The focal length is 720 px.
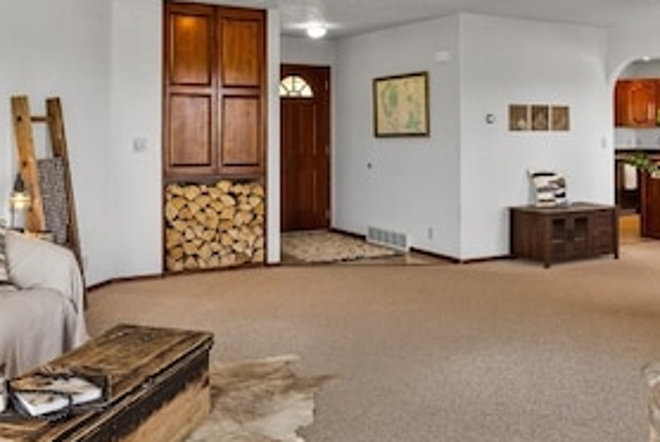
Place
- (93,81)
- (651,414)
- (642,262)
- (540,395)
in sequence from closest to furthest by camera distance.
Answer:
(651,414), (540,395), (93,81), (642,262)

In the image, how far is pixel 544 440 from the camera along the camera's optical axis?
9.87ft

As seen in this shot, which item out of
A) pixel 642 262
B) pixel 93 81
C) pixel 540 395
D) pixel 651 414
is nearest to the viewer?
pixel 651 414

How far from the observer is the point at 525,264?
685 cm

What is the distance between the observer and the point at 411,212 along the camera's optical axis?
761 centimetres

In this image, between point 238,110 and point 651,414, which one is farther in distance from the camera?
point 238,110

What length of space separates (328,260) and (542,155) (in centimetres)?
243

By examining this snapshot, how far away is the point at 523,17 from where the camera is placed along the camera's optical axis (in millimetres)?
7064

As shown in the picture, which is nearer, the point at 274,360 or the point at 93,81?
the point at 274,360

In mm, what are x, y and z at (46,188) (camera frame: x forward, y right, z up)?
(4921, -1969, 233)

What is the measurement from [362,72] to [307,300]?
12.2 feet

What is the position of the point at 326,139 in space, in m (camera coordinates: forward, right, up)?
(8.92, -0.05, 1.04)

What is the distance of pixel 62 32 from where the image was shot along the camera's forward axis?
529 centimetres

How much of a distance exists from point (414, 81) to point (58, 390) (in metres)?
5.71

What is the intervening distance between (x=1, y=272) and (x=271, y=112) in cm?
335

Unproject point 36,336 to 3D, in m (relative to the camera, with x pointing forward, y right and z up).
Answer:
(3.56, -1.45, -0.56)

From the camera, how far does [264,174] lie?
667 cm

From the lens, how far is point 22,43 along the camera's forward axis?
16.0 feet

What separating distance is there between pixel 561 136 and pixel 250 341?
14.8ft

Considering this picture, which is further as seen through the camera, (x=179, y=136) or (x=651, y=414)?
(x=179, y=136)

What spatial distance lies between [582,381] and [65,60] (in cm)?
418

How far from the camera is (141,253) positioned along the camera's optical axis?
244 inches

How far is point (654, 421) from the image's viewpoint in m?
2.70
